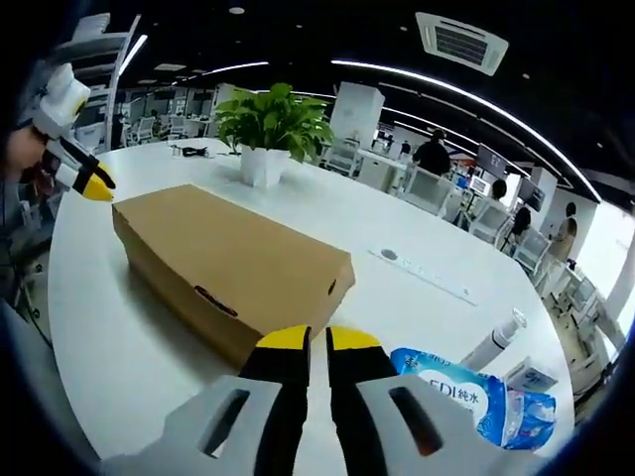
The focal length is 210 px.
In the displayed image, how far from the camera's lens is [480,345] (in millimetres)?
181

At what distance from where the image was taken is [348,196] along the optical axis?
2.507 feet

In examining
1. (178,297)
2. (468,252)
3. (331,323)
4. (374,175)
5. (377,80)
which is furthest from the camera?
(377,80)

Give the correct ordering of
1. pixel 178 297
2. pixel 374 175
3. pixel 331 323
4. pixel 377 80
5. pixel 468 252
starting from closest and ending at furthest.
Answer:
pixel 178 297
pixel 331 323
pixel 468 252
pixel 374 175
pixel 377 80

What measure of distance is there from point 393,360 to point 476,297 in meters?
0.344

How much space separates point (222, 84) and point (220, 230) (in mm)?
7126

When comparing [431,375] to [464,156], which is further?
[464,156]

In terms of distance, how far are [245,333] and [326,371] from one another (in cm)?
11.9

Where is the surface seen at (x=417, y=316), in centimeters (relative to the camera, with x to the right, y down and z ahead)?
(16.1, 13.6, 29.7)

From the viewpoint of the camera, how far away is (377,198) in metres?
0.852

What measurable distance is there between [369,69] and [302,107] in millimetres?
4714

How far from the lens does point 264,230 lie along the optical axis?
0.235 m

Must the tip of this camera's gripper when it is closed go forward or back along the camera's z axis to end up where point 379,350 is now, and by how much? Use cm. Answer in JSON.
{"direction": "back", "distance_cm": 4.8}

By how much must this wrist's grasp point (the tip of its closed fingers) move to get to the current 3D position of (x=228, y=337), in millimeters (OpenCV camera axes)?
(-84, 29, 15)

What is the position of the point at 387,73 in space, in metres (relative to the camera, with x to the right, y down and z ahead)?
(1.539, -3.598, 3.478)

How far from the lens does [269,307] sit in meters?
0.145

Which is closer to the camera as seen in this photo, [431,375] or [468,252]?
[431,375]

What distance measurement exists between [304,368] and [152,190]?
63.3 cm

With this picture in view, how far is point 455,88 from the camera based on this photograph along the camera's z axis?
237.4 centimetres

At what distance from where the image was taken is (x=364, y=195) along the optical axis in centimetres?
83.7

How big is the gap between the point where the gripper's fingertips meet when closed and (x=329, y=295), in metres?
0.052

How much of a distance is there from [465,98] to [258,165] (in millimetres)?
4754

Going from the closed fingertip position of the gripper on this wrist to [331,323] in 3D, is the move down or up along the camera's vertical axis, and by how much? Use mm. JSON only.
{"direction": "down", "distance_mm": 63}

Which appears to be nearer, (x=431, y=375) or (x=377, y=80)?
(x=431, y=375)

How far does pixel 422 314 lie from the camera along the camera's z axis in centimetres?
30.1

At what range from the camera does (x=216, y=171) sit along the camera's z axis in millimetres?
709

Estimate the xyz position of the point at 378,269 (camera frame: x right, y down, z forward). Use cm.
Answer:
(11.7, 6.9, 39.4)
